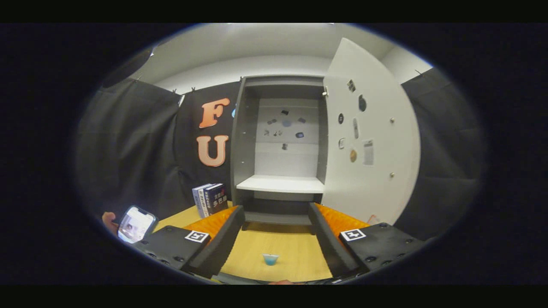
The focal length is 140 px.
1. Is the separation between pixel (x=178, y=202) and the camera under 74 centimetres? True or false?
false
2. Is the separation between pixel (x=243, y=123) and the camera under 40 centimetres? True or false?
false
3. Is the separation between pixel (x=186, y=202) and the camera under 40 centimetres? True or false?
false
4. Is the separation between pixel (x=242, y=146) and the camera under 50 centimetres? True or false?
false
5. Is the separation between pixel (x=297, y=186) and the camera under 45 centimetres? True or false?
false
